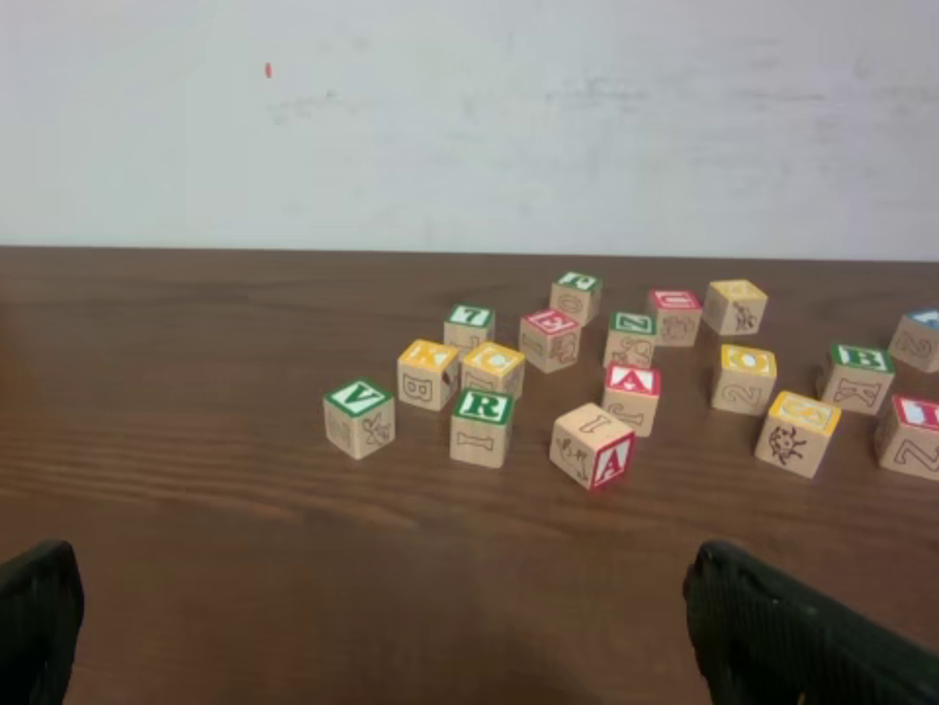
[request] Tell me the sideways distance I'd have to cover to line up with the wooden cube near (801, 420).
A) right by 22.1 centimetres B) left by 22.1 centimetres
[reply] A)
[request] How far forward until the jaws are level with the wooden cube near (801, 420)?
A) 21.1 centimetres B) 34.5 centimetres
[reply] A)
